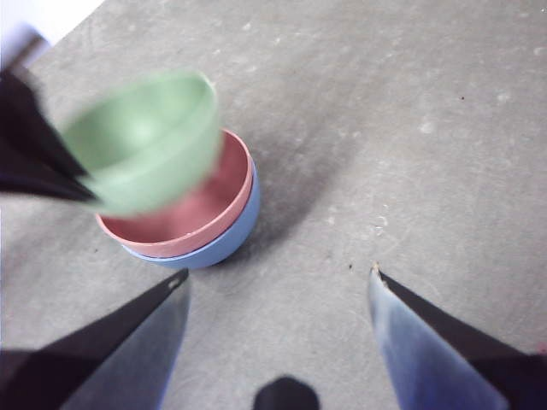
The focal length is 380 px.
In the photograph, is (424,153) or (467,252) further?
(424,153)

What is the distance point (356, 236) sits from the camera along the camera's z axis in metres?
0.379

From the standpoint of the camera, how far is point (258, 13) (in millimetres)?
656

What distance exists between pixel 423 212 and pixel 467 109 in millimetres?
142

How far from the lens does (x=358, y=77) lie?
50.3cm

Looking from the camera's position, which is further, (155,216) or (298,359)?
(155,216)

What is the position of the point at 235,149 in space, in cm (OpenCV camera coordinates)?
(-4.5, -5.5, 38.9)

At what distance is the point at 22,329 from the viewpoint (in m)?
0.424

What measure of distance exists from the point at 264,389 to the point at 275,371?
0.017 meters

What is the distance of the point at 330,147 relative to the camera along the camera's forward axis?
451mm

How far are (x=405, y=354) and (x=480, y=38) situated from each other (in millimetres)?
501

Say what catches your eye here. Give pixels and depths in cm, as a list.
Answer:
- green bowl [140,142]: 37.8 cm
- blue bowl [226,239]: 33.6 cm

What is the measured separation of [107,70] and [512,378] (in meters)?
0.757

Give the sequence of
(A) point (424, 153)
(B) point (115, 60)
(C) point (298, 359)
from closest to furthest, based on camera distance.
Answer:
(C) point (298, 359) < (A) point (424, 153) < (B) point (115, 60)

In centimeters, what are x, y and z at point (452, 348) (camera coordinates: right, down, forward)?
(3.6, 3.1, 8.1)

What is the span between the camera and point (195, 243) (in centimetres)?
31.6

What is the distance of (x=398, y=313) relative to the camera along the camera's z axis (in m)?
0.105

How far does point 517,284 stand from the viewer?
31.6 cm
